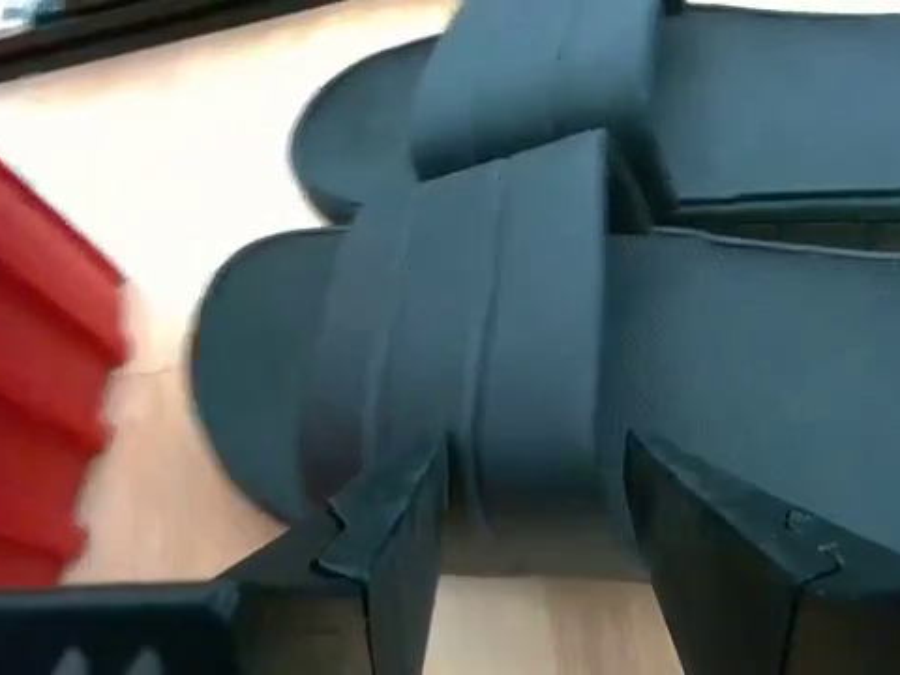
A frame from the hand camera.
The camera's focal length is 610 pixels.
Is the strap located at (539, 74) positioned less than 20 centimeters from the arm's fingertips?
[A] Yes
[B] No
A
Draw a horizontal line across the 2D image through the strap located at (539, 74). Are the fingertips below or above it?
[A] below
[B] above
A
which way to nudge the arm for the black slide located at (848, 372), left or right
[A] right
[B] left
A
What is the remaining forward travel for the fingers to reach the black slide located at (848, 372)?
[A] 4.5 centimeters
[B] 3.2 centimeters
B
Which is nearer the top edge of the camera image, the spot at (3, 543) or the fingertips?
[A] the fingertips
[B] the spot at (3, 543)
A
